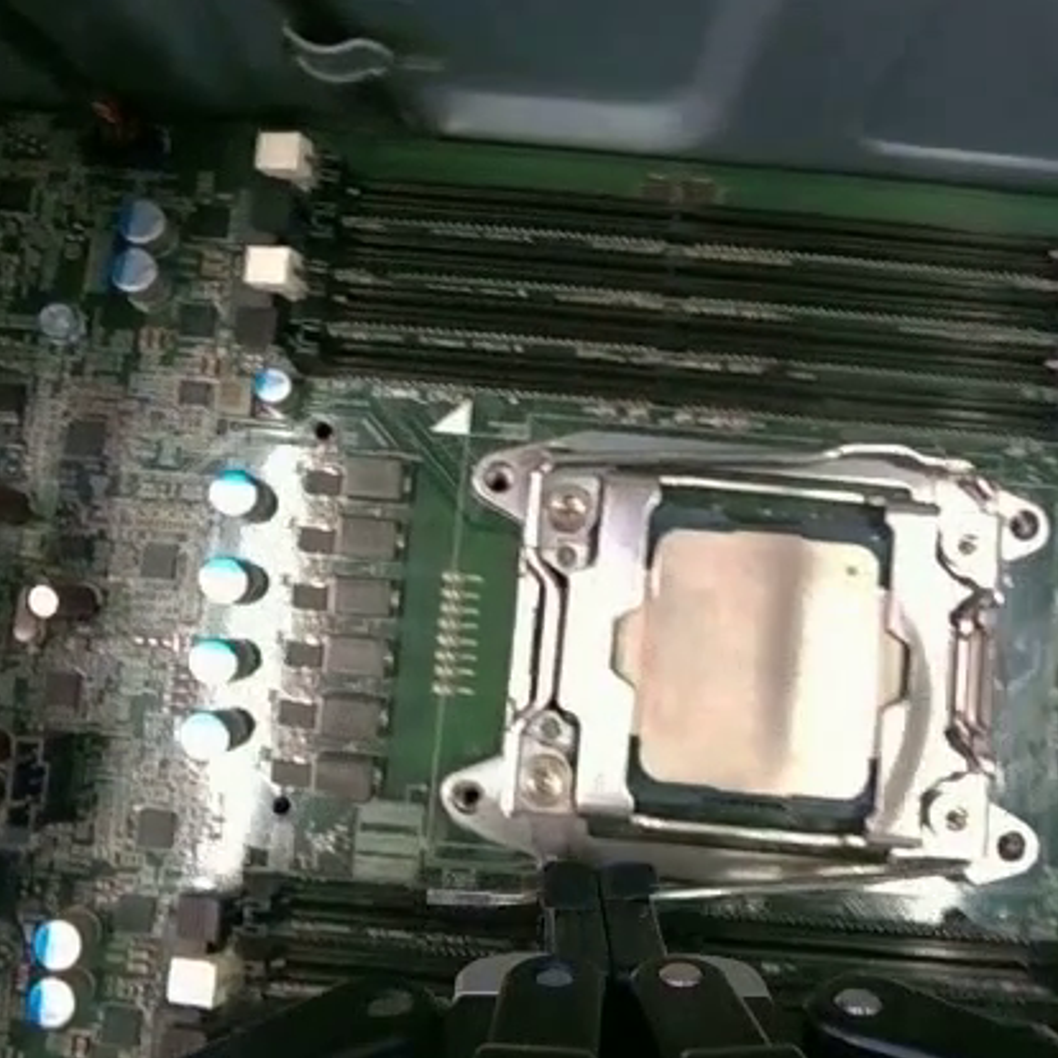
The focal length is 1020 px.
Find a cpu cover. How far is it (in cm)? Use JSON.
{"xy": [576, 632], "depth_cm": 17.3}
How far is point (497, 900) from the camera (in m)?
0.17
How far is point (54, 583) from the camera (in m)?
0.17
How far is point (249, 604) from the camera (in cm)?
17.8
